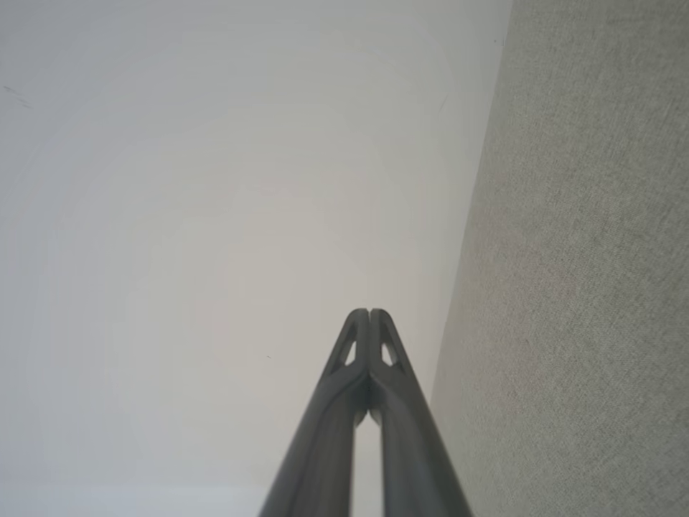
(1) quick q: the spot at [198, 146] farther from cam than the spot at [647, 128]? True or false?
Solution: True
(2) What depth would a depth sensor at the camera report for the spot at [72, 75] in centimeters?
Solution: Roughly 44.3 cm.
(3) Where along the depth axis is the spot at [524, 103], counting from the camera in centimeters?
Solution: Looks like 25.2 cm.
(4) Where along the depth axis is the spot at [668, 179], counting from the camera in centimeters?
Solution: I'd say 13.0 cm.
(5) Please report the distance between the lens and the spot at [109, 146]. In centimeters, please.
Solution: The camera is 48.0 cm from the spot at [109, 146].
(6) Tell me the distance from the camera to the spot at [683, 424]. In centimeters, please.
Solution: Close to 12.4 cm.
(7) What is the direct line distance between the spot at [72, 75] and the spot at [109, 146] in centimeters?
Solution: Straight line: 8.9 cm.
